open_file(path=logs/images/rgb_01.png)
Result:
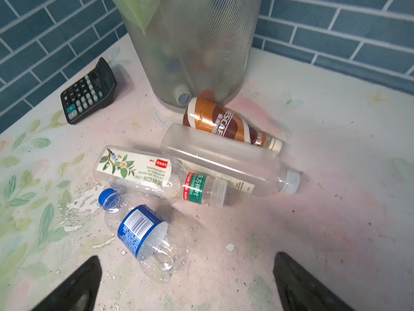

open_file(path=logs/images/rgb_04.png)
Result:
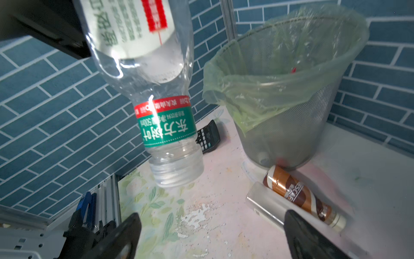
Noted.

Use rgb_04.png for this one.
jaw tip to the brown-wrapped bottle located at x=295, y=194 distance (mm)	303
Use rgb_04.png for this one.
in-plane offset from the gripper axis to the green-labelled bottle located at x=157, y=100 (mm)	left by 32 and up by 65
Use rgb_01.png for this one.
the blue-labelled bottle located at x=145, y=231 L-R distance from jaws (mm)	left by 49
